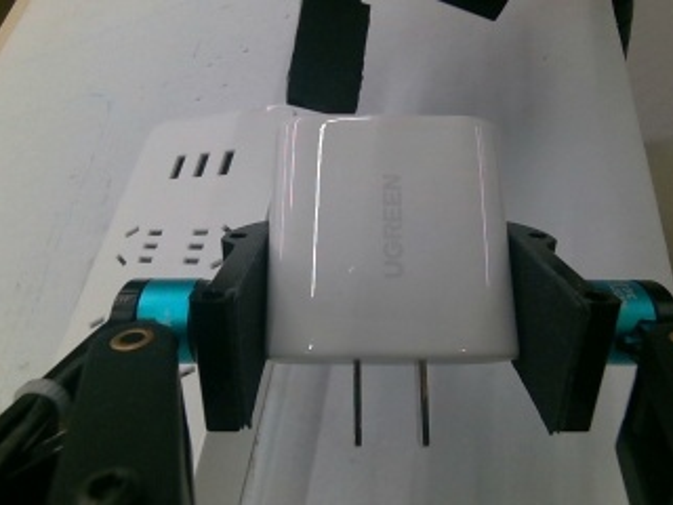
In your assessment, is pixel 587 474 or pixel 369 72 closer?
pixel 587 474

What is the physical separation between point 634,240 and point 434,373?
0.080 m

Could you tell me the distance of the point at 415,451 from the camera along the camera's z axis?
149 mm

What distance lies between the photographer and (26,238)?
29.0 centimetres

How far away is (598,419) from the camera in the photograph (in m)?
0.133

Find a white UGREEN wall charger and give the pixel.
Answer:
[385, 247]

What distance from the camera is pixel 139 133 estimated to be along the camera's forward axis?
0.291m

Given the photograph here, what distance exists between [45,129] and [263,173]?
250 millimetres

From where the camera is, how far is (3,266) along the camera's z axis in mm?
288

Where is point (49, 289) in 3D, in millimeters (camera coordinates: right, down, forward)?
(-162, 21, 259)

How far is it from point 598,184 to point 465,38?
0.101m

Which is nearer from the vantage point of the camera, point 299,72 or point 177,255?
point 299,72

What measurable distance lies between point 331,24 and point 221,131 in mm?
86

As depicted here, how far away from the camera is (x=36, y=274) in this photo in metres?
0.270

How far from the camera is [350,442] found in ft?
0.521

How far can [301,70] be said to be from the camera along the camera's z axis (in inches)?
5.67

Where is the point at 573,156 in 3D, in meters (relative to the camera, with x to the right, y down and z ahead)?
(0.090, -0.036, 0.172)

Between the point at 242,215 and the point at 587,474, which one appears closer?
the point at 587,474
